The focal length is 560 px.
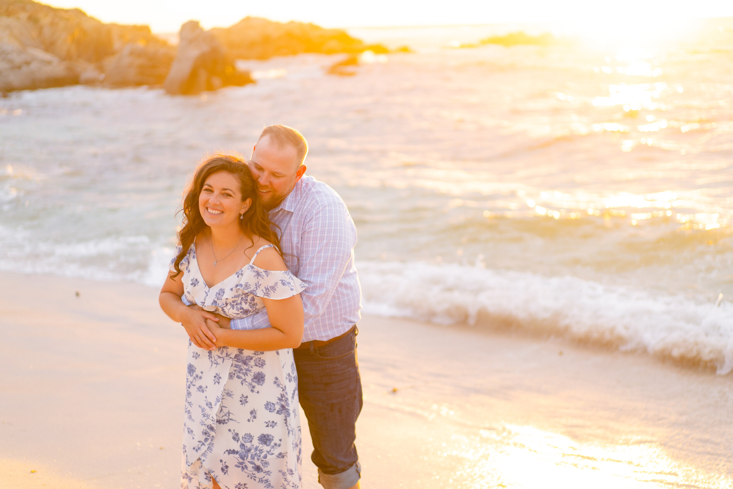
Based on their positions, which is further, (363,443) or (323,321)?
(363,443)

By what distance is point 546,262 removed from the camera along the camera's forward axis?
701 centimetres

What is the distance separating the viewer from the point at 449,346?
5.14 m

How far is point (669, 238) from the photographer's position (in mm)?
7262

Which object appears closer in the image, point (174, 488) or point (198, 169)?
point (198, 169)

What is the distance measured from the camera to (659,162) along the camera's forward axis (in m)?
11.3

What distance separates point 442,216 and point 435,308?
10.8 ft

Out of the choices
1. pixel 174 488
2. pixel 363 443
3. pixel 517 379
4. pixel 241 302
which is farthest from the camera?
pixel 517 379

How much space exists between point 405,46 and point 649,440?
61.0m

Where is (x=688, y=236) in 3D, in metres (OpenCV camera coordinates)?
(4.19, -0.10, 7.23)

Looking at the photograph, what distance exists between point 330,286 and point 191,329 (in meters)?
0.57

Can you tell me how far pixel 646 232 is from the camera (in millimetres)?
7582

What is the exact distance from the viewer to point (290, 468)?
2.21 m

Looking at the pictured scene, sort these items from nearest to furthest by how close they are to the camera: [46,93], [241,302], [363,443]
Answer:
[241,302] → [363,443] → [46,93]

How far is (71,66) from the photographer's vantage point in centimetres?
2403

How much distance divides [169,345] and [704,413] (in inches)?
165

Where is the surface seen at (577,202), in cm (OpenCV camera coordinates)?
(347, -69, 913)

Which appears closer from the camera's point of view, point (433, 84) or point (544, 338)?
point (544, 338)

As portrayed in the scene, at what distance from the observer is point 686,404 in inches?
160

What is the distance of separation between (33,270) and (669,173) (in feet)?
34.6

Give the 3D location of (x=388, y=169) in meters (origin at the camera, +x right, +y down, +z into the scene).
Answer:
(0.49, -1.71, 12.59)

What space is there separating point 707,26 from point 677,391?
2466cm

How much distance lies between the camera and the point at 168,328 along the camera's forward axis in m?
5.17
